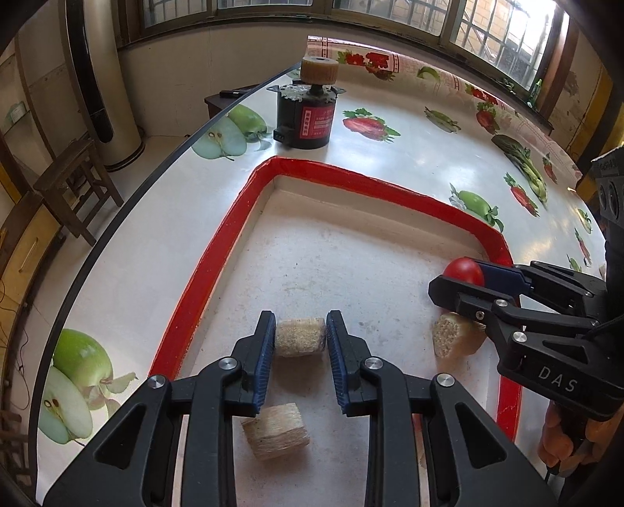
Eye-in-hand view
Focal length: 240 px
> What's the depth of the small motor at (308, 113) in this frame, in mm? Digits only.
192
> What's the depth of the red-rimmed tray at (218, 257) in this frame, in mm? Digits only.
129
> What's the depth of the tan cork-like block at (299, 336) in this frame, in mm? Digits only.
108
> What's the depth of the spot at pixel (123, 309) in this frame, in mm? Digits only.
117
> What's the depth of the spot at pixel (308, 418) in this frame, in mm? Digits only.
105
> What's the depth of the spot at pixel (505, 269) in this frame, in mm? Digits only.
117
